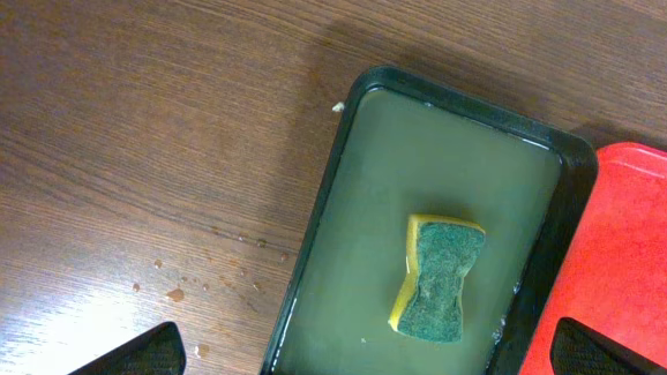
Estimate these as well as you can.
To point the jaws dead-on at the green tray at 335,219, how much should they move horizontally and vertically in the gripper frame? It's 2.9 centimeters to the left and 6.7 centimeters down.
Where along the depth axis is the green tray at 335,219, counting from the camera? Its depth is about 29.9 centimeters.
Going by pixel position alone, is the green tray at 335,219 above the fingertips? Yes.
